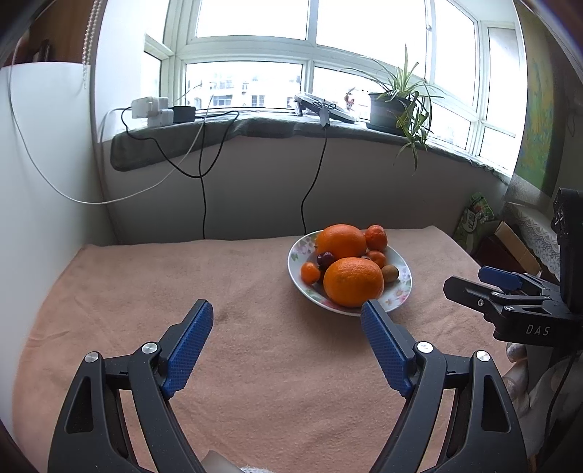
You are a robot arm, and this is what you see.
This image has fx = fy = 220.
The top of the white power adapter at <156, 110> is 262 mm above the tabletop.
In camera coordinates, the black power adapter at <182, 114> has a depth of 414 mm.
